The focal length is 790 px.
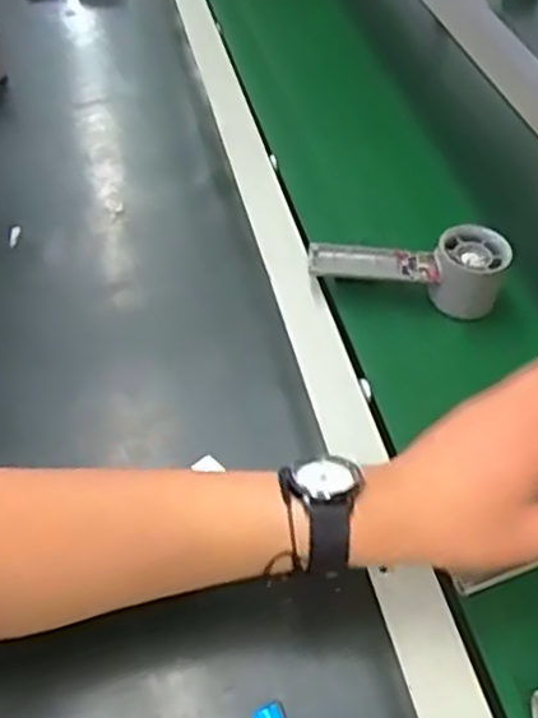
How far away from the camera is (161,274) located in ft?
2.178

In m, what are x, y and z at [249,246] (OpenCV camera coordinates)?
(-0.017, -0.097, 0.676)

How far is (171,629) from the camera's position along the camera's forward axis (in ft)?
1.478

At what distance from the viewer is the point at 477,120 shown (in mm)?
1658

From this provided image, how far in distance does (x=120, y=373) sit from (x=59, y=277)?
9.3cm

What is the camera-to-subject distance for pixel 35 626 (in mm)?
420

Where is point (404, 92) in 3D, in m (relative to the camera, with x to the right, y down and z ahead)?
(0.301, -0.592, 1.697)

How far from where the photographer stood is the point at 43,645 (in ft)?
1.455

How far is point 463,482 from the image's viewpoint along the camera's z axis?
411mm

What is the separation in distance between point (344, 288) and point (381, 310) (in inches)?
1.40

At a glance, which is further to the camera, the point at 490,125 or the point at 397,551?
the point at 490,125

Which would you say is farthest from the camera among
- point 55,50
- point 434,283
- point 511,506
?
point 55,50

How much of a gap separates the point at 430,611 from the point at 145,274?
1.136 feet

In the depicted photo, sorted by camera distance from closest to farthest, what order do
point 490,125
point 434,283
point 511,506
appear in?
point 511,506
point 434,283
point 490,125

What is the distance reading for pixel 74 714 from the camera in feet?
1.399

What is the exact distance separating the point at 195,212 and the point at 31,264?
0.147m

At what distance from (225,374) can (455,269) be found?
20.3 centimetres

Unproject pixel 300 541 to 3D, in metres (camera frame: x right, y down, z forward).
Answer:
(0.017, 0.093, 0.418)

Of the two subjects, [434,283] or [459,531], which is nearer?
[459,531]

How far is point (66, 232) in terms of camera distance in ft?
2.170

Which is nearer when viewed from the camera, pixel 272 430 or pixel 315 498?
pixel 315 498

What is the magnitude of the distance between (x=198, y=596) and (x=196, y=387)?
21.8cm

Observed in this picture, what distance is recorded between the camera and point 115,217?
0.683 m
